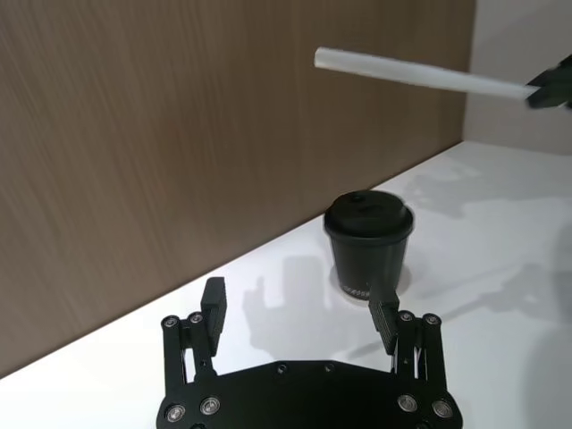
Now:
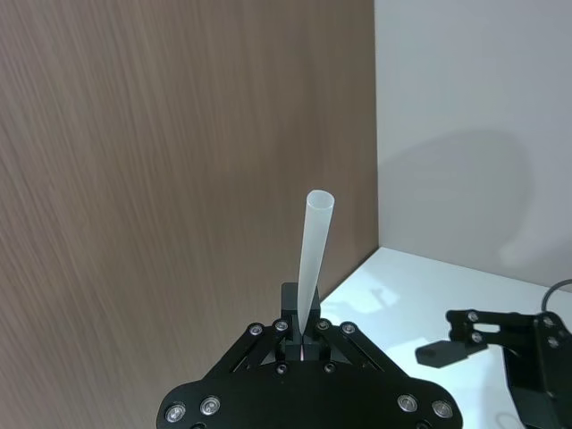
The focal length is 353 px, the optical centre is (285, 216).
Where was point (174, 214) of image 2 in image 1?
[284, 30]
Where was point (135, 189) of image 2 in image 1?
out of view
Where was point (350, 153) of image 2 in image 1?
[446, 22]
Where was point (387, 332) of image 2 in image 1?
[464, 193]
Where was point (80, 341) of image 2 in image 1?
[207, 120]
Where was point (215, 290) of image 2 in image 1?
[310, 119]
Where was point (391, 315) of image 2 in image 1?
[470, 183]
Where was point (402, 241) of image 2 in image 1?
[489, 132]
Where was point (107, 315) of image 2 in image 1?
[227, 104]
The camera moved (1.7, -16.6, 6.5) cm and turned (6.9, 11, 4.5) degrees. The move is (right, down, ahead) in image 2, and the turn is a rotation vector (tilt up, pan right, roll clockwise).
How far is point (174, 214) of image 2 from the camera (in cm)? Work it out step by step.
Match in image 1: (284, 30)
Lens distortion: small
Without the rotation = (284, 30) rotated by (-6.9, -11, -4.5) degrees = (205, 81)
Disparity in y = 81 − 214 = -133 px
Pixels from centre = 81 − 216 = -135 px
Depth = (focal length × move down − pixels from centre × move ahead) / disparity = (353 × (-16.6) − (-135) × 6.5) / (-133) = (-5859.8 − (-877.5)) / (-133) = -4982.3 / (-133) = 37.5 cm
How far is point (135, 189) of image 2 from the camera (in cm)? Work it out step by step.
Match in image 1: out of view, so can't triangulate
Estimated depth ≈ 33.1 cm
